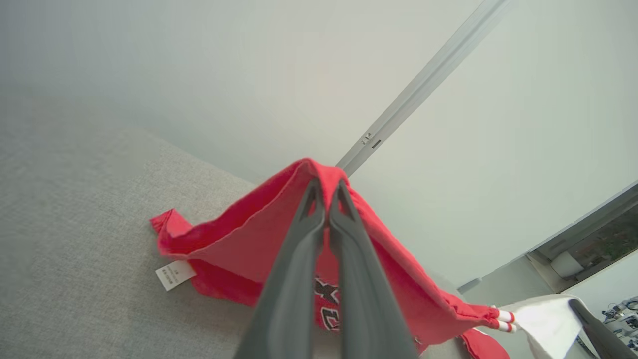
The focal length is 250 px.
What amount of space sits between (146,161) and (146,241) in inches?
5.00

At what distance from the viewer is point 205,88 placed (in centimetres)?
53.7

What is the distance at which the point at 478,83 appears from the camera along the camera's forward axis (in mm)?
541

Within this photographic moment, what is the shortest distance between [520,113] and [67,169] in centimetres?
84.8

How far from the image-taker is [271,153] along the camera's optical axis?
2.089ft

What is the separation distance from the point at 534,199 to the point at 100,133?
42.78 inches

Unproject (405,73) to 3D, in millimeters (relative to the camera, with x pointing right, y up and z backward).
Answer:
(190, 218, -532)

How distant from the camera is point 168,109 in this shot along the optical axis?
553 millimetres

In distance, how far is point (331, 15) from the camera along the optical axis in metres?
0.470

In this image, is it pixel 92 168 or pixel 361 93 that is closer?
pixel 92 168

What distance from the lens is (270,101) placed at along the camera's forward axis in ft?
1.839

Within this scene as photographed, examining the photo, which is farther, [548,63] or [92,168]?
[548,63]

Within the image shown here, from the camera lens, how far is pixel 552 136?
617mm

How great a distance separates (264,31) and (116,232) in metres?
0.433

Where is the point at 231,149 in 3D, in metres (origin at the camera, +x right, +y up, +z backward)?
(-0.226, 0.059, -0.622)

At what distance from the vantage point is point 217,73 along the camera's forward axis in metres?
0.522

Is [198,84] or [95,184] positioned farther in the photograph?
[198,84]

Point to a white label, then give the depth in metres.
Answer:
(174, 275), 0.248 metres
